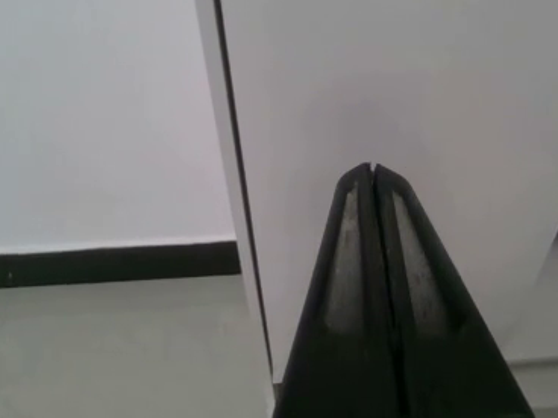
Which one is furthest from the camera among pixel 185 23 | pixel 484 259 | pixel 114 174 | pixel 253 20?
pixel 114 174

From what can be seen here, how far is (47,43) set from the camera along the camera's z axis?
0.572 m

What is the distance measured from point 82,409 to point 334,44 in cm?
62.5

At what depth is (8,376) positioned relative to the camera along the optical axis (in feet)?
2.413

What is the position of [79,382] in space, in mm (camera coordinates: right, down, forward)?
(-272, 239, 719)

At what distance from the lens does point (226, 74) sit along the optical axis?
0.272 metres

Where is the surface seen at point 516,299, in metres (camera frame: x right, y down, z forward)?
(0.217, 0.083, 0.437)

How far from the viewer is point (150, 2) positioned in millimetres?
537

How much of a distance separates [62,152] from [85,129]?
0.051 metres

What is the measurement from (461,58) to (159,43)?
15.35 inches

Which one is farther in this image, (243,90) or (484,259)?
(484,259)

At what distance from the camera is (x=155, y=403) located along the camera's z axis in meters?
0.688

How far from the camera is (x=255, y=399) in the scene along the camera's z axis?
2.222 feet

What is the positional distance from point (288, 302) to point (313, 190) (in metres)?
0.122

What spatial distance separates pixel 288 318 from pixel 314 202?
0.134 metres

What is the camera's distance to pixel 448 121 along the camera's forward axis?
301 mm

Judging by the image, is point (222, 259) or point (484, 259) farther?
point (222, 259)

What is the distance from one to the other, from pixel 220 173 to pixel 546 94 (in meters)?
0.467

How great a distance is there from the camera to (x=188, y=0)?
0.533m

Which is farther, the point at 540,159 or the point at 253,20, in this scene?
the point at 540,159

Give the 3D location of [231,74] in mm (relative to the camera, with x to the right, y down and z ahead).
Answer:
(-25, -72, 272)

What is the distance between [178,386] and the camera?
27.60 inches

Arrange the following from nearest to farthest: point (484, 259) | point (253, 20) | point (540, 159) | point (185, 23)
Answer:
point (253, 20) < point (540, 159) < point (484, 259) < point (185, 23)
